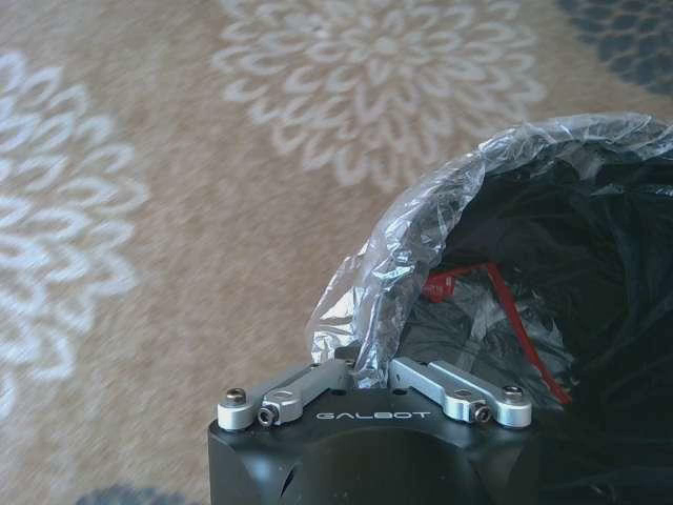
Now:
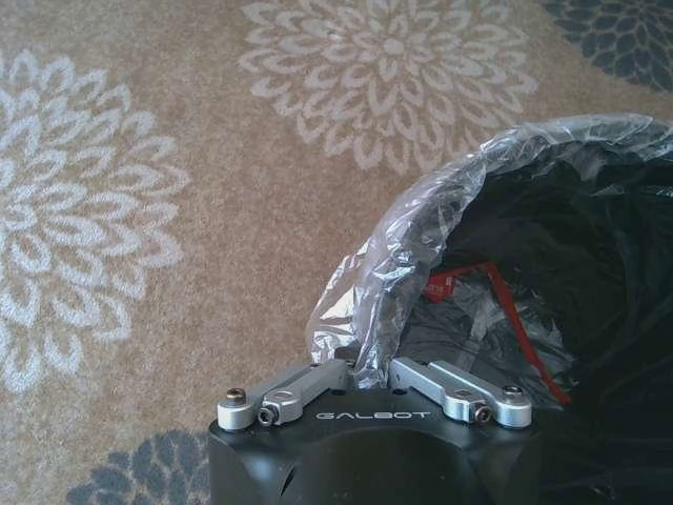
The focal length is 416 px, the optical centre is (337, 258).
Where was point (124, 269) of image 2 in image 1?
[70, 297]
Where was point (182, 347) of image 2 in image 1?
[130, 388]
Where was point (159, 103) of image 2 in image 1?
[119, 107]
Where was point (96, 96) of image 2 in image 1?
[48, 97]
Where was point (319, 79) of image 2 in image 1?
[301, 82]
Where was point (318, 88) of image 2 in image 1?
[299, 93]
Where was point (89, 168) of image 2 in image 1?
[36, 180]
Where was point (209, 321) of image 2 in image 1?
[162, 359]
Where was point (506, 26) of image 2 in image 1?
[513, 25]
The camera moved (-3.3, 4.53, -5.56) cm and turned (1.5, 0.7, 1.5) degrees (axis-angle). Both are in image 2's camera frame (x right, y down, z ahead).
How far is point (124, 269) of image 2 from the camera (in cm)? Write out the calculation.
In image 1: (70, 297)
Lens distortion: small
With the camera's turn undone = (70, 297) rotated by (-1.5, -0.7, -1.5) degrees = (63, 316)
Disparity in x = 63 - 124 = -61 px
Pixels from centre = 63 - 337 = -274 px
Depth = (focal length × move right - pixels from centre × move ahead) / disparity = (416 × (-3.3) - (-274) × (-5.56)) / (-61) = (-1372.8 - 1523.44) / (-61) = -2896.24 / (-61) = 47.5 cm
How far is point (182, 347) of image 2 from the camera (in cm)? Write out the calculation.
In image 1: (130, 388)
Lens distortion: small
With the camera's turn undone = (130, 388) rotated by (-1.5, -0.7, -1.5) degrees = (125, 406)
Disparity in y = 406 - 347 = 59 px
Pixels from centre = 406 - 258 = 148 px
Depth = (focal length × move down - pixels from centre × move ahead) / disparity = (416 × 4.53 - 148 × (-5.56)) / 59 = (1884.48 - (-822.88)) / 59 = 2707.36 / 59 = 45.9 cm
